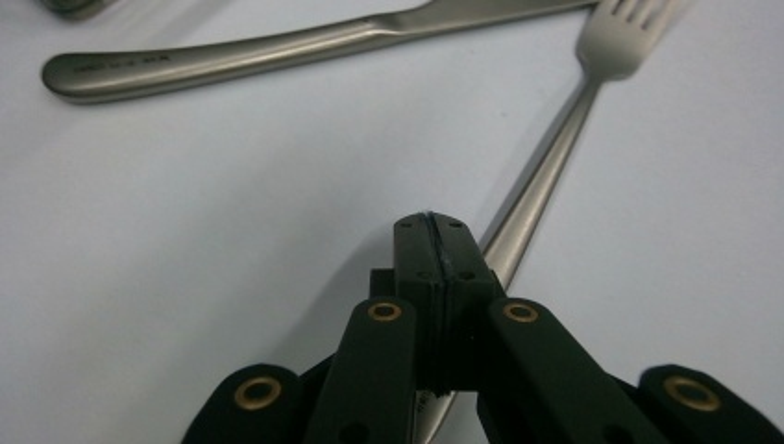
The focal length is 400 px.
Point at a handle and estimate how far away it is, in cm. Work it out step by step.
Pixel: (87, 78)
Edges: (45, 82), (405, 37)
Apparent span = sqrt((405 - 45)^2 + (82 - 37)^2) = 363 px
Real span ≈ 12.0 cm
Distance from the camera = focal length * real span / apparent span = 400 * 12.0 / 363 = 13.2 cm
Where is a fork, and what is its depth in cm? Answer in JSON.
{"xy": [624, 28], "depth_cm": 14.7}
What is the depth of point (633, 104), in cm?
13.8
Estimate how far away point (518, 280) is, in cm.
11.7
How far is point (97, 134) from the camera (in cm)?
12.8
